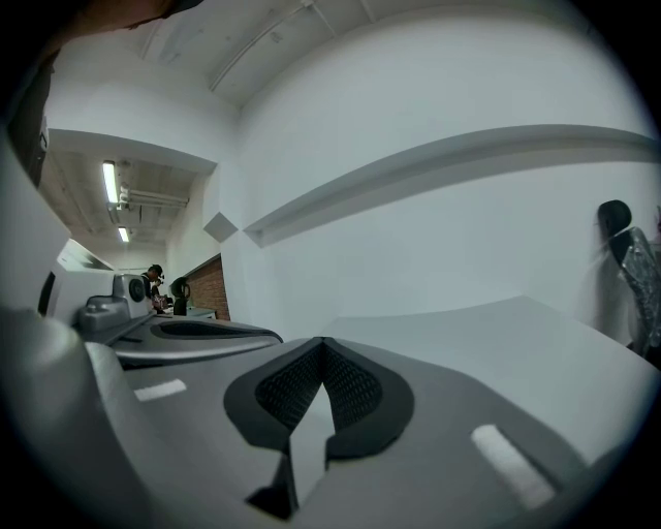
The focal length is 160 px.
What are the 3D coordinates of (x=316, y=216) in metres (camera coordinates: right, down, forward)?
(-0.086, -0.306, 1.008)

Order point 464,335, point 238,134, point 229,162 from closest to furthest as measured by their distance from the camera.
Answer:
point 464,335, point 229,162, point 238,134

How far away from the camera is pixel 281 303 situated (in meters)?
1.206

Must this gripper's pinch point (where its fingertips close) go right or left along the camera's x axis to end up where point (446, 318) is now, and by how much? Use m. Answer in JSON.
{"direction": "right", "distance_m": 0.518}

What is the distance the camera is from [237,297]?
122.9 centimetres

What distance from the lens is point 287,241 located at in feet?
3.756

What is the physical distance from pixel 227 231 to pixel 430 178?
152.7 centimetres

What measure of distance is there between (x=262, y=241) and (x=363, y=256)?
2.942 ft

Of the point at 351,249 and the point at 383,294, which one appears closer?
the point at 383,294

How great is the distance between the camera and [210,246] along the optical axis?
1688 mm

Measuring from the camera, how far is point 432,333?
49.6cm

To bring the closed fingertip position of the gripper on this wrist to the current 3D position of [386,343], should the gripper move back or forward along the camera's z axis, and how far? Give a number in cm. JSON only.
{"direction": "forward", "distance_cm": 41.8}

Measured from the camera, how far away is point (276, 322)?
1.252 metres

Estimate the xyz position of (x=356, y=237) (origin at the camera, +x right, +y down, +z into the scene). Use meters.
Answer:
(0.157, -0.146, 0.880)

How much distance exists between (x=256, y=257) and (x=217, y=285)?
1.202 metres

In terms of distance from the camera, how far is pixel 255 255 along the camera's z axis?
1261mm

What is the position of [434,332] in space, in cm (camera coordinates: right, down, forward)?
(40.0, 26.6, 50.0)

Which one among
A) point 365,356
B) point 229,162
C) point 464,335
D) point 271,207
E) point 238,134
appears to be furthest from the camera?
point 238,134

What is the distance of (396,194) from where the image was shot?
0.758 m

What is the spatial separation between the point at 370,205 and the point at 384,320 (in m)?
0.628

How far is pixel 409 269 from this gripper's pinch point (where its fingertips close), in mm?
759

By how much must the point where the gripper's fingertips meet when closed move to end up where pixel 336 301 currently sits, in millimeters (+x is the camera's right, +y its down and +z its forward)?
(49, 189, 851)

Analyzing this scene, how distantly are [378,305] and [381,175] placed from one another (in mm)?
724

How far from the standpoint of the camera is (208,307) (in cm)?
217.7

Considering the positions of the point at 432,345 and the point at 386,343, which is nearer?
the point at 432,345

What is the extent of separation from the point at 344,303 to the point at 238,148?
5.907ft

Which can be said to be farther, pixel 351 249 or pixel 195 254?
pixel 195 254
